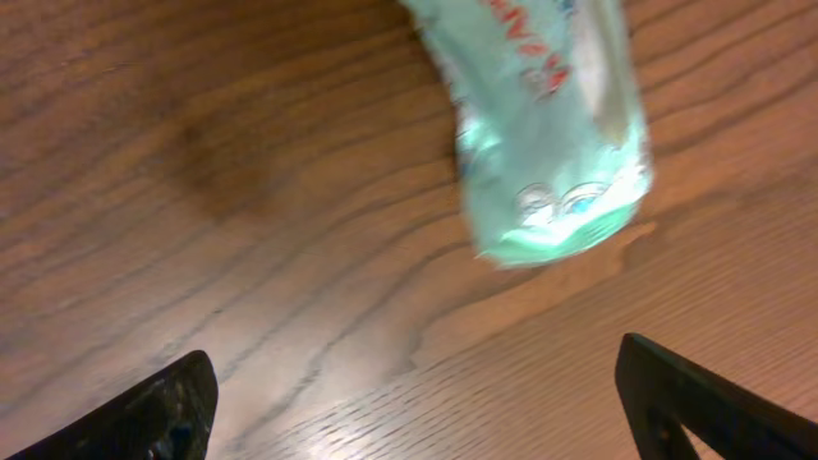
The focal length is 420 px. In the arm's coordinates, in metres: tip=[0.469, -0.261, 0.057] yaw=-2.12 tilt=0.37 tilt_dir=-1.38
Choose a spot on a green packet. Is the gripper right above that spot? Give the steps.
Green packet: pixel (566, 110)
Going straight down, the gripper lands at: (360, 294)
Gap right in the image ≈ 0.060 m
Gap up in the image ≈ 0.063 m
Image right, in the arm's axes = (cos(yaw), sin(yaw)) = (cos(-2.12), sin(-2.12)) = (-0.522, -0.853)
Image up, in the arm's axes = (-sin(yaw), cos(yaw)) = (0.853, -0.522)
Move = gap right × image right + gap up × image up = 0.060 × (-0.522, -0.853) + 0.063 × (0.853, -0.522) = (0.022, -0.084) m
Goal = tip + move = (0.469, -0.261) + (0.022, -0.084) = (0.491, -0.345) m
Distance to move = √(0.022² + (-0.084)²) = 0.087 m
Lined up (within 0.02 m)? 0.087 ≥ 0.02, so no
